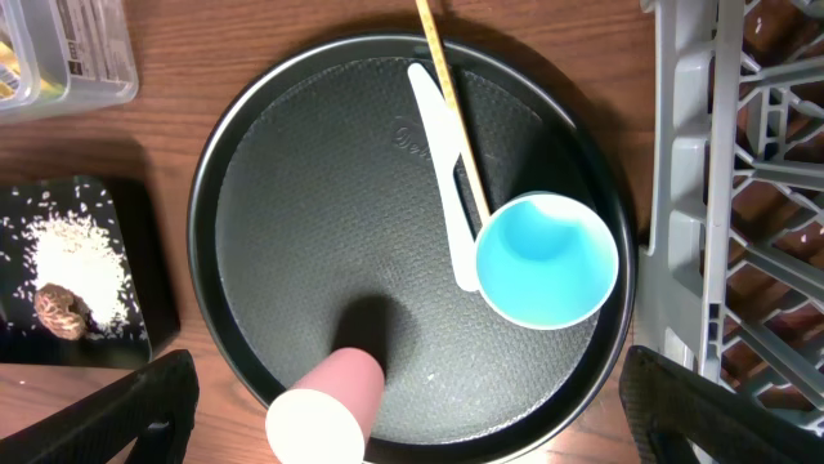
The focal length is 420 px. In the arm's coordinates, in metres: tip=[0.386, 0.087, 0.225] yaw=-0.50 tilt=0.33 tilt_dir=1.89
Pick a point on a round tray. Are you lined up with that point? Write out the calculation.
Round tray: pixel (318, 251)
Going straight down, the gripper lands at: (475, 238)
Error right in the image: about -0.139 m
Error up in the image: about -0.038 m
Image right, in the arm's axes = (cos(yaw), sin(yaw)) = (cos(-0.50), sin(-0.50)) = (0.878, -0.479)
Image up, in the arm's axes = (-sin(yaw), cos(yaw)) = (0.479, 0.878)
Move = error right * image right + error up * image up = -0.139 * (0.878, -0.479) + (-0.038) * (0.479, 0.878) = (-0.140, 0.033) m
Goal = tip + move = (0.386, 0.087) + (-0.140, 0.033) = (0.246, 0.120) m
Distance to move = sqrt((-0.140)^2 + 0.033^2) = 0.144 m
Lined up (within 0.02 m)? 0.144 >= 0.02, so no
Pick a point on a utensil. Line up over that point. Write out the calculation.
Utensil: pixel (435, 115)
Going straight down, the gripper lands at: (475, 238)
Error right in the image: about -0.038 m
Error up in the image: about 0.073 m
Image right, in the arm's axes = (cos(yaw), sin(yaw)) = (cos(-0.50), sin(-0.50)) = (0.878, -0.479)
Image up, in the arm's axes = (-sin(yaw), cos(yaw)) = (0.479, 0.878)
Move = error right * image right + error up * image up = -0.038 * (0.878, -0.479) + 0.073 * (0.479, 0.878) = (0.002, 0.082) m
Goal = tip + move = (0.386, 0.087) + (0.002, 0.082) = (0.388, 0.169) m
Distance to move = sqrt(0.002^2 + 0.082^2) = 0.082 m
Lined up before the move (within 0.02 m)? 0.082 >= 0.02, so no
